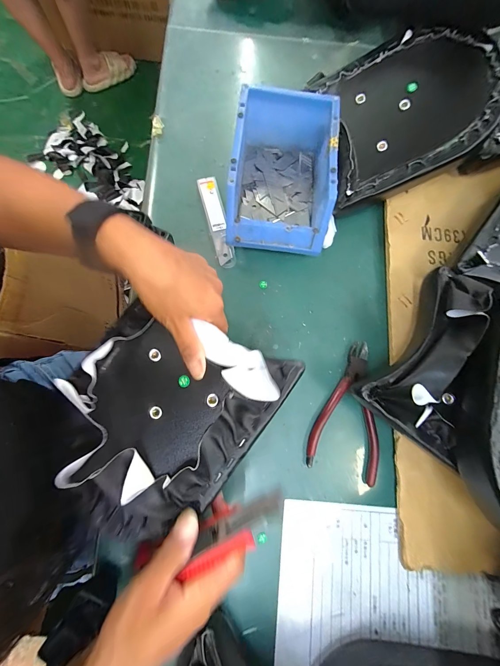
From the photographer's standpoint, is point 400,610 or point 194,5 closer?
point 400,610

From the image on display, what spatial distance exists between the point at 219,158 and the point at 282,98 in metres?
0.10

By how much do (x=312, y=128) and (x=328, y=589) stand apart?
0.54m

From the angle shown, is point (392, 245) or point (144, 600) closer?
point (144, 600)

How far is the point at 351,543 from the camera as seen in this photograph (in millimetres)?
294

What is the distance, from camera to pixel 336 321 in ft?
1.12

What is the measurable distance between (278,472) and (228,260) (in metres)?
0.26

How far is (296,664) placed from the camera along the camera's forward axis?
0.877ft

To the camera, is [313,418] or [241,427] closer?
[241,427]

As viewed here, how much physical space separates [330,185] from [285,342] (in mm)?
183

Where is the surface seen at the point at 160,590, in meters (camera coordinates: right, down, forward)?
(-0.064, 0.183, 0.193)

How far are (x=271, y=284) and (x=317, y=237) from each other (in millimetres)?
77

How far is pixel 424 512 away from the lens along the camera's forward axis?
0.960 feet

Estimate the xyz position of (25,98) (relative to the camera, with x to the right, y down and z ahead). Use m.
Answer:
(-0.990, -1.033, 1.192)

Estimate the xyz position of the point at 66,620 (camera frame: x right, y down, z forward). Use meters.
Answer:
(-0.155, 0.242, 0.228)

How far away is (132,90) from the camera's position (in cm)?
121.1

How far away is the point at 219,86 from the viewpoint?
0.41 meters

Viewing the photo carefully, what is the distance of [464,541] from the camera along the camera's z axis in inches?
11.22

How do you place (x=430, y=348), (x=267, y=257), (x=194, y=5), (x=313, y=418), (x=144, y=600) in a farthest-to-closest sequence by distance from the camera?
(x=194, y=5)
(x=267, y=257)
(x=313, y=418)
(x=430, y=348)
(x=144, y=600)

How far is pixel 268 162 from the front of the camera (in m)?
0.38

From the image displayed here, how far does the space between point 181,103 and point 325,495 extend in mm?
558

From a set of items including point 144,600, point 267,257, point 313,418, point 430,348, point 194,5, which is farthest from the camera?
point 194,5

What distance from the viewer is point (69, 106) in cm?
123.0
